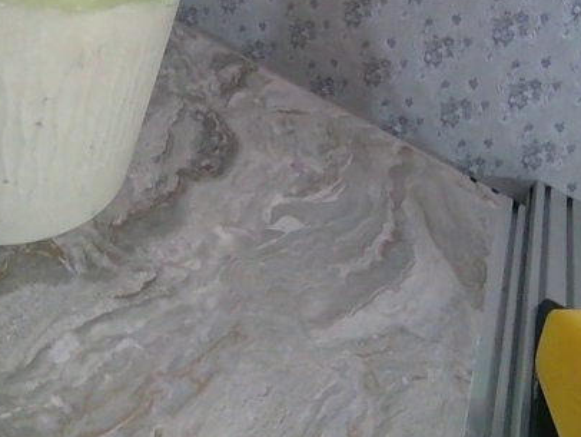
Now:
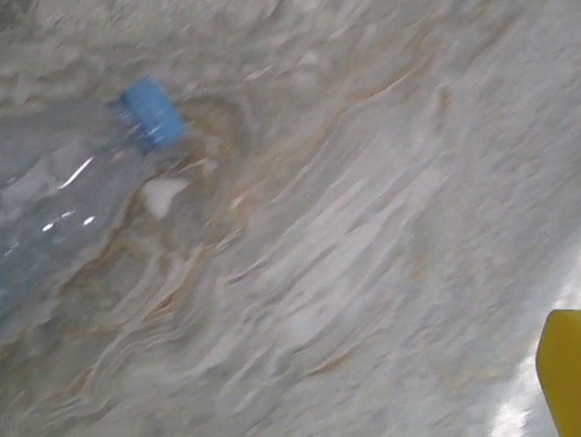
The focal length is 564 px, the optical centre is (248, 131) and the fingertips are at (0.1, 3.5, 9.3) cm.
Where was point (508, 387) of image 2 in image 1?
out of view
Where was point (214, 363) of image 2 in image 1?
out of view
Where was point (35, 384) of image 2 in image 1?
out of view
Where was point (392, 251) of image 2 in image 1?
out of view
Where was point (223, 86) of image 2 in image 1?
out of view
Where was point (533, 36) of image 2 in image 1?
[227, 389]
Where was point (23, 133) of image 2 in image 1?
out of view
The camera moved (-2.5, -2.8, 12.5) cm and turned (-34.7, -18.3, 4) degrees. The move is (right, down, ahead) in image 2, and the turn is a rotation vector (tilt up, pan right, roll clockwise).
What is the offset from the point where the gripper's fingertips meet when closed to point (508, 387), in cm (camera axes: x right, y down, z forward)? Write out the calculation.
In image 1: out of view, so can't triangulate
Estimated depth ~ 25.3 cm
Right of the camera ~ 11.8 cm
Down from the camera ~ 11.6 cm
Offset = (right, down, depth) - fingertips = (11.8, 11.6, 25.3) - (0.1, 3.5, 9.3) = (11.7, 8.1, 16.0) cm
Would closing now pinch that exact spot? no
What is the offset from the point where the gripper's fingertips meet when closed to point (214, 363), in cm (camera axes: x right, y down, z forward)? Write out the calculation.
In image 1: out of view, so can't triangulate
Estimated depth ~ 25.8 cm
Right of the camera = (x - centre x) * depth / focal length = (214 - 248) * 25.8 / 564 = -1.6 cm
Down from the camera = (y - centre y) * depth / focal length = (363 - 131) * 25.8 / 564 = 10.6 cm
Offset = (right, down, depth) - fingertips = (-1.6, 10.6, 25.8) - (0.1, 3.5, 9.3) = (-1.7, 7.1, 16.5) cm
Would closing now pinch that exact spot? no
